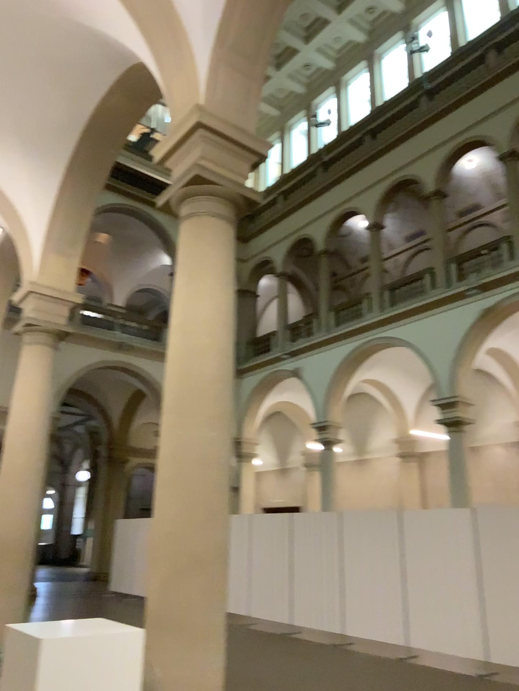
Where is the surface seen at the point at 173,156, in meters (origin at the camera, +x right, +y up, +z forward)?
(-0.73, 1.57, 4.85)

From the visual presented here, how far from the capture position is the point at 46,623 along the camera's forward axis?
3.24m

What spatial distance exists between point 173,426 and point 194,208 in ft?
5.71

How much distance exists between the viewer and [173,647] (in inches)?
139

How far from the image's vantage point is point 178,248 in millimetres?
4484

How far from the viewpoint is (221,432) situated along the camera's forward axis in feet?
13.4

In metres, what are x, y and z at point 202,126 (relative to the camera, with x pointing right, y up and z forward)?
(-0.48, 1.79, 4.78)

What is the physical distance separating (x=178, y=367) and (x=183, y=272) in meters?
0.76

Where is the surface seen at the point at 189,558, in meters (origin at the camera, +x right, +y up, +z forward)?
(-0.46, -1.38, 3.70)

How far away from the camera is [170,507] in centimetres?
379

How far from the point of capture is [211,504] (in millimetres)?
3844

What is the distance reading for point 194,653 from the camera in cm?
358

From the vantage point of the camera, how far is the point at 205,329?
4238 mm

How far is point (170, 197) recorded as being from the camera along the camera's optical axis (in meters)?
4.70
